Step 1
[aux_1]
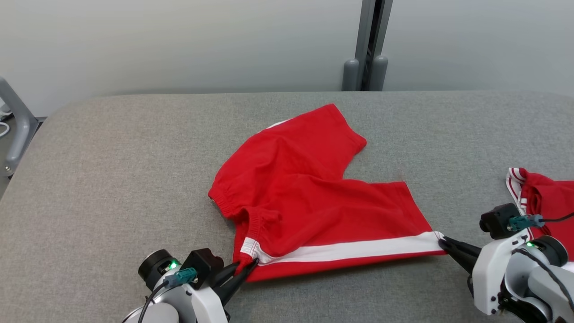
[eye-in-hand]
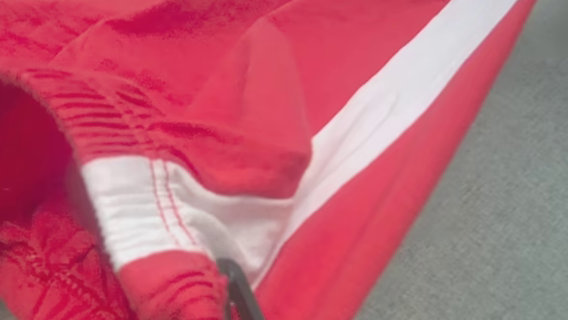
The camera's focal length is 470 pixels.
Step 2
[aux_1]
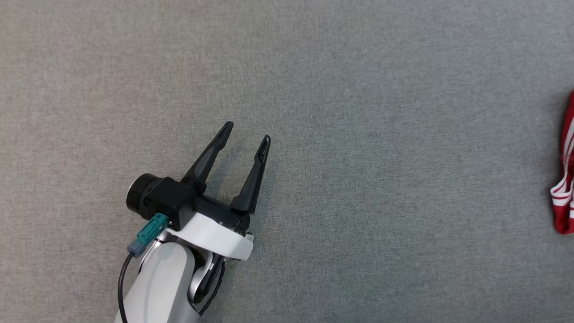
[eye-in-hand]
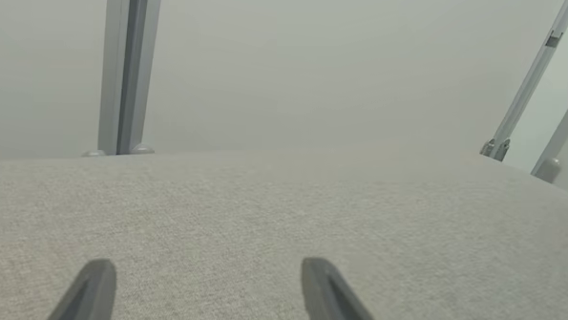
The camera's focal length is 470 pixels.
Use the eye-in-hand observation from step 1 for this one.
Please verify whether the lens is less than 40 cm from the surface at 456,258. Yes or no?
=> Yes.
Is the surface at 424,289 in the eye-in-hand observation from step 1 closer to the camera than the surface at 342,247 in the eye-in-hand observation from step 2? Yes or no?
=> Yes.
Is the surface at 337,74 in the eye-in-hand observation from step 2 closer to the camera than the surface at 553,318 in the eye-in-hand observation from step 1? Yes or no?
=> No.
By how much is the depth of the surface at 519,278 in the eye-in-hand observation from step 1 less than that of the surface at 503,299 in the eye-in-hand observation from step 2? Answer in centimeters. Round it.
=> 7
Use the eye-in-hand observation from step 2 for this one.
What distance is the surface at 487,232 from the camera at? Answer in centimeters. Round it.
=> 36
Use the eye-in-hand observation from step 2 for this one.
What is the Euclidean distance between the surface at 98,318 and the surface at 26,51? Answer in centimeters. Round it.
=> 53
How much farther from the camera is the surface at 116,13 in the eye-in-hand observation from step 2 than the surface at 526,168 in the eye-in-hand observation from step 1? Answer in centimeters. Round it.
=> 34
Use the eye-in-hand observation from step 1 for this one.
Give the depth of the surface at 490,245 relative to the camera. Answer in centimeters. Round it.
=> 20
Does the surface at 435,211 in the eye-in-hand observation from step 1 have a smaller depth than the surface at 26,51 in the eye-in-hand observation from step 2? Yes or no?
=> Yes.
